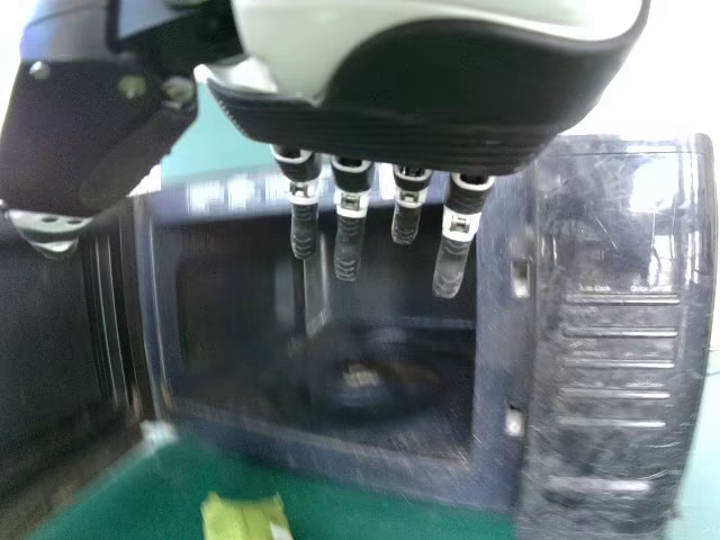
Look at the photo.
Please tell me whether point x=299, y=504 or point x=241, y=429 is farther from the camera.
point x=241, y=429
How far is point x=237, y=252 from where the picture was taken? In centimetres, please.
47.5 cm
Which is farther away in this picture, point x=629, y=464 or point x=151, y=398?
point x=151, y=398
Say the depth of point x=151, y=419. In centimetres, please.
34.1 cm
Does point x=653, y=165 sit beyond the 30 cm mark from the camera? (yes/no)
no
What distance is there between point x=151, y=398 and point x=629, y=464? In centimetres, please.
39.8 cm
